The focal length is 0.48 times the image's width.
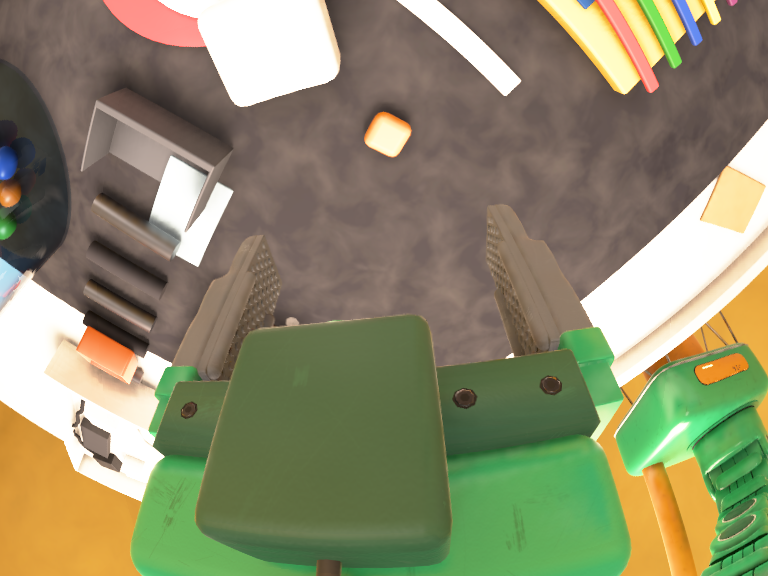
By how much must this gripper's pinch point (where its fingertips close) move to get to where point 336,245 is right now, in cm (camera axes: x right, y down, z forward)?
(-4.8, -2.8, 23.3)

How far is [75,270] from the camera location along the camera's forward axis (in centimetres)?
40.6

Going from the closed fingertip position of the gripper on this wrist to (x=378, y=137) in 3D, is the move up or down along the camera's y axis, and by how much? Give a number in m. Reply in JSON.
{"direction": "up", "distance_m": 0.111}

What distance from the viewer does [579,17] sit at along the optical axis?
0.213 metres

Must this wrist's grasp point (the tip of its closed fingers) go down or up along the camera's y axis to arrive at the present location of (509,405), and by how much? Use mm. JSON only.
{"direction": "down", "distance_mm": 41}

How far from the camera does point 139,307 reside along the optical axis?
0.446 m

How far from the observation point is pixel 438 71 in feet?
0.898

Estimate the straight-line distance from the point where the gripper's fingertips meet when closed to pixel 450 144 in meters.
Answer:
0.208

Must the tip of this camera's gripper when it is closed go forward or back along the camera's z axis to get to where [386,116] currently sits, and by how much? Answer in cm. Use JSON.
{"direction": "forward", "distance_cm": 13.0}

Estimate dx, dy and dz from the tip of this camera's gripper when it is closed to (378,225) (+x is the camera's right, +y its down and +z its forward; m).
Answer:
(-0.003, -0.046, 0.218)

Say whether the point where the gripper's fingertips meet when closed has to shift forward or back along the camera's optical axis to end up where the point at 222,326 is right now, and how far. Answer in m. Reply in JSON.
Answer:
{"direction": "back", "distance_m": 0.048}

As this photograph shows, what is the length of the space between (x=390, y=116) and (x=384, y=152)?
3.3cm

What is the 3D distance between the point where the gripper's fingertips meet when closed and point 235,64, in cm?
18.8

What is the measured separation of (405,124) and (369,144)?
36 millimetres

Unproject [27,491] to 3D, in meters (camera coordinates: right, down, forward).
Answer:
(-2.175, 1.242, 1.205)

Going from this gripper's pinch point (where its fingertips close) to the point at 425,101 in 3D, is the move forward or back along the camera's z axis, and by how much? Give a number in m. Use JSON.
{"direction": "forward", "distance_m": 0.135}

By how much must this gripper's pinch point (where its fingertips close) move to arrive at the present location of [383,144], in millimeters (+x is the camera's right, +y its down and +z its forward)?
(2, -106, 144)

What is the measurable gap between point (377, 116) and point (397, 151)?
36 mm

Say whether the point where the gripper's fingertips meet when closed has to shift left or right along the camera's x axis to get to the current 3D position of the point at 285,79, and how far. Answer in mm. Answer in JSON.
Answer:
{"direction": "left", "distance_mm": 69}

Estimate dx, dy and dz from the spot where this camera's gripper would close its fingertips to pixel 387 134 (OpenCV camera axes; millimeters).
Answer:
(6, -113, 138)
